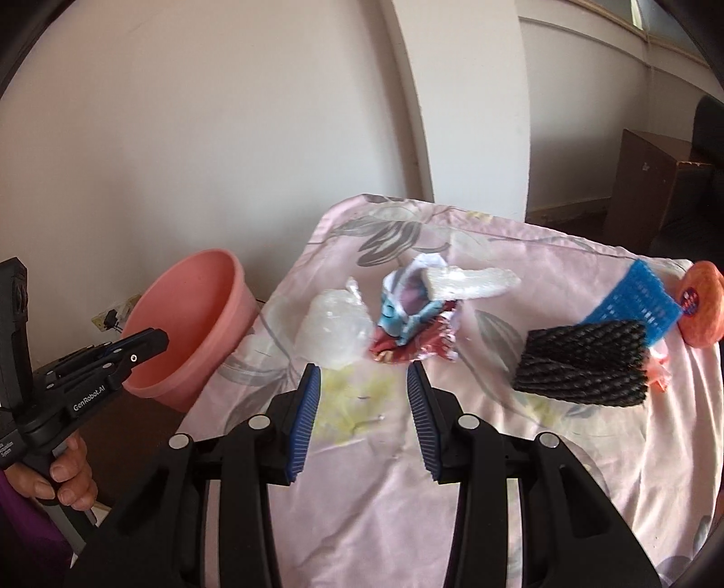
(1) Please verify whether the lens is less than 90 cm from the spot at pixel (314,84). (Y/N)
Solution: Y
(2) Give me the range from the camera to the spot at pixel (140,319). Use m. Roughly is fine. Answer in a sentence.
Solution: Along the camera's viewing axis, the spot at pixel (140,319) is 0.32 m out.
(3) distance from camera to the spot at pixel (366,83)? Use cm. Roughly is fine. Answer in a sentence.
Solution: Relative to the camera, the spot at pixel (366,83) sits at a depth of 48 cm.
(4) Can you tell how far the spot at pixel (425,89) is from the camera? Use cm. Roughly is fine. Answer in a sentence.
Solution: The spot at pixel (425,89) appears at a camera distance of 41 cm.
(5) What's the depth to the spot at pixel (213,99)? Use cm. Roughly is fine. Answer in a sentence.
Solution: The camera sees the spot at pixel (213,99) at a depth of 43 cm.
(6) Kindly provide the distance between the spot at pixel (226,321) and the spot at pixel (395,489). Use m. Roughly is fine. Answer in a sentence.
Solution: As the crow flies, the spot at pixel (226,321) to the spot at pixel (395,489) is 0.21 m.
